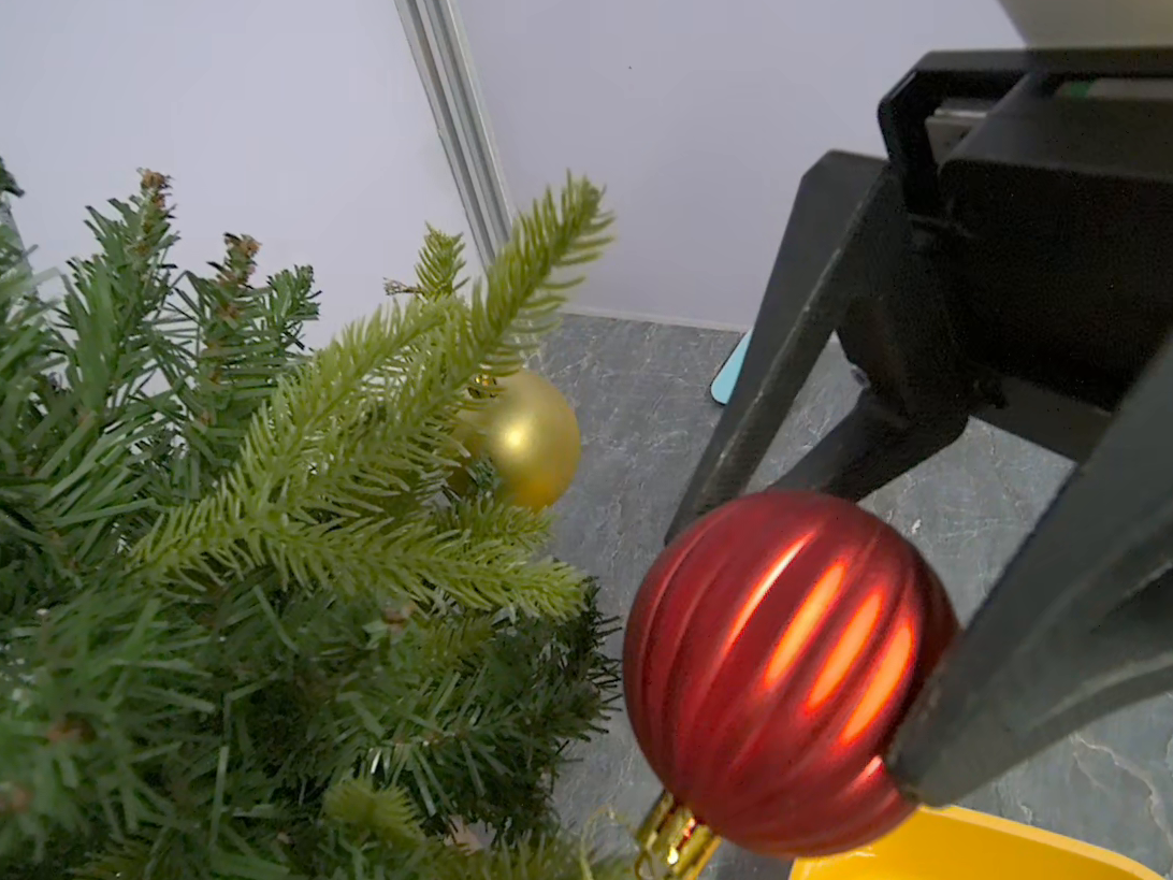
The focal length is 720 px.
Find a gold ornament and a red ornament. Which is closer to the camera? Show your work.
Gold ornament: at (520, 430), depth ≈ 27.2 cm
Red ornament: at (792, 623), depth ≈ 9.7 cm
Depths: 9.7 < 27.2
Answer: red ornament
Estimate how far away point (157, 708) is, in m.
0.122
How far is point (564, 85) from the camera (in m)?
0.646
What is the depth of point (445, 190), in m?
0.726
